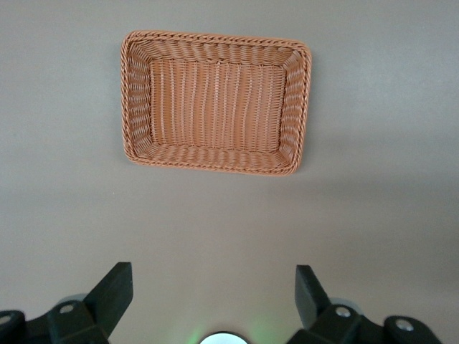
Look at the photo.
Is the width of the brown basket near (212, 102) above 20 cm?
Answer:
yes
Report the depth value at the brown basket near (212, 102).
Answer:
about 0.569 m
